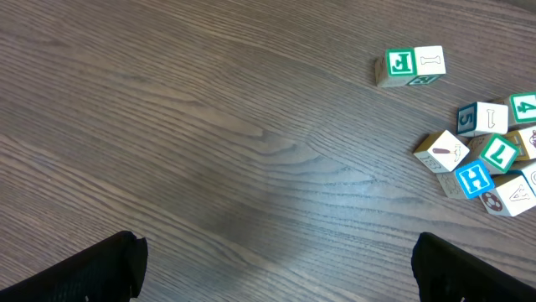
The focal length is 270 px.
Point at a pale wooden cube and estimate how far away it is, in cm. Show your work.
Pixel: (441, 151)
Edges: (428, 166), (455, 136)
Apparent size = √((455 - 428)² + (166 - 136)²) = 40 px
True size ≈ 3.8 cm
Distance from the camera = focal length × true size / apparent size = 270 × 3.8 / 40 = 25.6 cm
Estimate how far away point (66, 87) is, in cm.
31.0
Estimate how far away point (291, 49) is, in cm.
31.2
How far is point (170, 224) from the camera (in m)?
0.288
